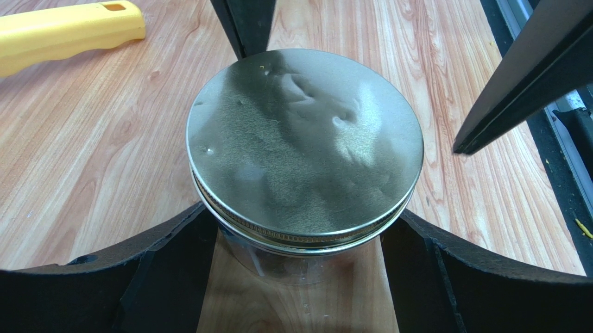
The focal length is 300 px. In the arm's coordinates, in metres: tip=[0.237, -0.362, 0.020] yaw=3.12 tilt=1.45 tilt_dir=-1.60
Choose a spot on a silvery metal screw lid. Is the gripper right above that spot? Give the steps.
Silvery metal screw lid: pixel (306, 145)
Where the gripper would land: (299, 207)
Error right in the picture ≈ 0.000 m
Error up in the picture ≈ -0.006 m (measured parallel to the ground, though from here the point appears above the landing spot)
Picture right, in the arm's axes = (cos(yaw), sin(yaw)) = (cos(3.12), sin(3.12)) = (-1.000, 0.022)
Picture up, in the arm's axes = (-sin(yaw), cos(yaw)) = (-0.022, -1.000)
Move = error right × picture right + error up × picture up = 0.000 × (-1.000, 0.022) + (-0.006) × (-0.022, -1.000) = (0.000, 0.006) m
New position = tip + move = (0.237, -0.362) + (0.000, 0.006) = (0.237, -0.356) m
Distance to move = √(0.000² + 0.006²) = 0.006 m
Lined up (within 0.02 m)? 0.006 < 0.02, so yes
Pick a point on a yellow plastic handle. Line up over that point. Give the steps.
Yellow plastic handle: pixel (69, 31)
Where the gripper would land: (299, 207)
Error right in the picture ≈ -0.141 m
Error up in the picture ≈ 0.102 m
Picture right, in the arm's axes = (cos(yaw), sin(yaw)) = (cos(3.12), sin(3.12)) = (-1.000, 0.022)
Picture up, in the arm's axes = (-sin(yaw), cos(yaw)) = (-0.022, -1.000)
Move = error right × picture right + error up × picture up = -0.141 × (-1.000, 0.022) + 0.102 × (-0.022, -1.000) = (0.139, -0.105) m
New position = tip + move = (0.237, -0.362) + (0.139, -0.105) = (0.376, -0.467) m
Distance to move = √(0.139² + (-0.105)²) = 0.174 m
Already lined up (within 0.02 m)? 0.174 ≥ 0.02, so no
